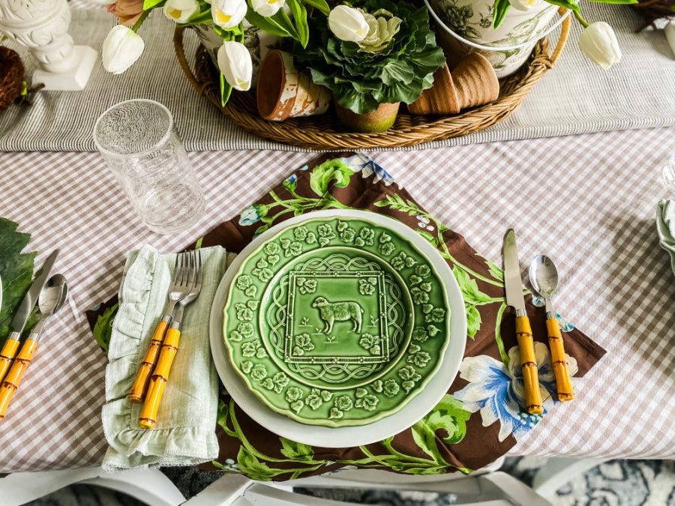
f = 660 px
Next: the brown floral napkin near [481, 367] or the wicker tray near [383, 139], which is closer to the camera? The brown floral napkin.
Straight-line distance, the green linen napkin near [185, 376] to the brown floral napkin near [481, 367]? Roughly 33.3 centimeters.
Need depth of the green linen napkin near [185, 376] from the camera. Roughly 72.4 centimeters.
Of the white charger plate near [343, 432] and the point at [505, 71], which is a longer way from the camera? The point at [505, 71].
